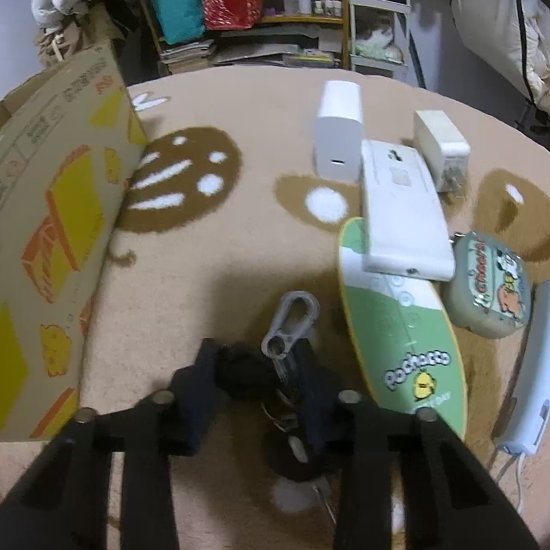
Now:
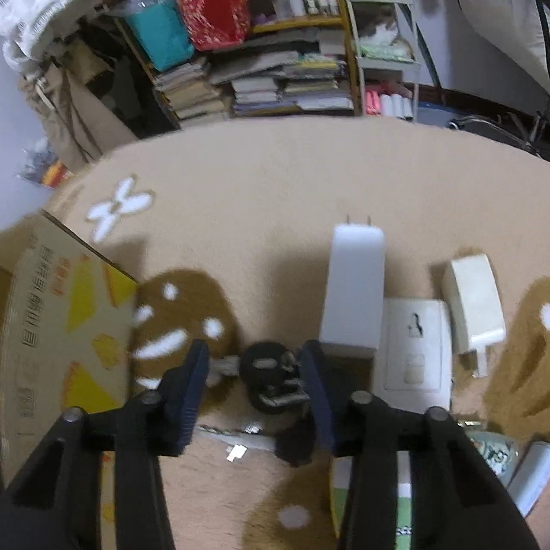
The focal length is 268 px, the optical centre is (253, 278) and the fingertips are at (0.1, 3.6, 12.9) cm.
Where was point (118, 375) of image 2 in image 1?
[114, 193]
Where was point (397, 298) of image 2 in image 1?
[376, 140]
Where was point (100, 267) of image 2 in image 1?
[128, 104]
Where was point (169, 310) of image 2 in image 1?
[176, 150]
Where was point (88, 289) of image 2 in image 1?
[117, 107]
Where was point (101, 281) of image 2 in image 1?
[126, 113]
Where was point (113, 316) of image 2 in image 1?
[125, 145]
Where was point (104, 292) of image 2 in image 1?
[125, 122]
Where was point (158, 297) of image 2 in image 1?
[166, 145]
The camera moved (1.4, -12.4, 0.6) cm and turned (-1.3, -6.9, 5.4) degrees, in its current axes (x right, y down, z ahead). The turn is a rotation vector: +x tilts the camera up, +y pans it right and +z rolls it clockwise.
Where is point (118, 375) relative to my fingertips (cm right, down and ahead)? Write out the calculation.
In image 1: (114, 193)
Lens distortion: too large to triangulate
Depth by eye ≈ 16.5 cm
Right of the camera ≈ -9.7 cm
Down from the camera ≈ 7.0 cm
From the fingertips = (right, down, depth) − fingertips = (-9.7, 7.0, 16.5) − (0.1, 3.6, 12.9) = (-9.8, 3.4, 3.6) cm
Between the fingers? no
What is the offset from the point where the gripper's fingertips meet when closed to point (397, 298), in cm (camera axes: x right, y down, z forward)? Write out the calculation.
In image 1: (376, 140)
Lens distortion: too large to triangulate
Depth by eye ≈ 14.0 cm
Right of the camera ≈ 8.4 cm
Down from the camera ≈ 1.2 cm
From the fingertips = (right, down, depth) − fingertips = (8.4, 1.2, 14.0) − (0.1, 3.6, 12.9) = (8.3, -2.4, 1.1) cm
Between the fingers? no
